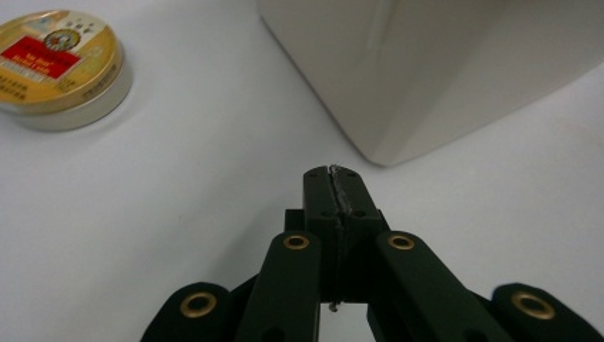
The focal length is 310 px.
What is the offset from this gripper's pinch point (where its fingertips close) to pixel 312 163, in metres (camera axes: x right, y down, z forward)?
(-0.004, -0.012, 0.057)

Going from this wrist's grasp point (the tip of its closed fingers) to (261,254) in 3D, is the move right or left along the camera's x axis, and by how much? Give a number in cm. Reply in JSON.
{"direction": "left", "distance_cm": 2.9}

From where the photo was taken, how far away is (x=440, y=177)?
17.4 centimetres

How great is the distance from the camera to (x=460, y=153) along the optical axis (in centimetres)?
18.3

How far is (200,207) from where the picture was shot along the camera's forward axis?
0.15 metres

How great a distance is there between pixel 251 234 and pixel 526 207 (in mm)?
150

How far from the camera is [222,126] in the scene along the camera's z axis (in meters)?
0.18

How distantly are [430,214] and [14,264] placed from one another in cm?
19.7

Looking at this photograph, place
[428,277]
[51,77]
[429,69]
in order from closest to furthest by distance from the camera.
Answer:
[428,277]
[429,69]
[51,77]

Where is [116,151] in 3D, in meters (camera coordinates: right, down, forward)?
(-0.099, -0.010, 0.164)

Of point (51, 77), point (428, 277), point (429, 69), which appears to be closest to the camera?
point (428, 277)

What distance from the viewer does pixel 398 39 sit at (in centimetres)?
11.2

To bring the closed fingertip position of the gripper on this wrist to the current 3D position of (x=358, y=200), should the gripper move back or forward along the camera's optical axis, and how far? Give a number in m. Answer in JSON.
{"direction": "back", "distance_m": 0.025}

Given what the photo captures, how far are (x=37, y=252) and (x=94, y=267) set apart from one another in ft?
0.09

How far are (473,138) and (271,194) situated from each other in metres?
0.13

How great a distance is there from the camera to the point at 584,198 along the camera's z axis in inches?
6.91

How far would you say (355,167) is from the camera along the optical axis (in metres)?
0.17

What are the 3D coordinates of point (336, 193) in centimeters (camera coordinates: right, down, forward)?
(1.1, 0.7, 9.5)

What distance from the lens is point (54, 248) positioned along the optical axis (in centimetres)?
13.9

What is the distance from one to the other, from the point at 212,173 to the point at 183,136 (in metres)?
0.03

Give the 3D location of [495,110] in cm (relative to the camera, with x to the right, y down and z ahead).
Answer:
(10.8, -3.4, 17.2)

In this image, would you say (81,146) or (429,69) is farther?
(81,146)

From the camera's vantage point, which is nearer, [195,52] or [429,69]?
[429,69]

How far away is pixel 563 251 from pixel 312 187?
15.1 centimetres

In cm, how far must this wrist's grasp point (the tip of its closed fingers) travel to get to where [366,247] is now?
3.6

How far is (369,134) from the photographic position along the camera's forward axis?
0.518 feet

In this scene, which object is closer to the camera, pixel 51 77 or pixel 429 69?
pixel 429 69
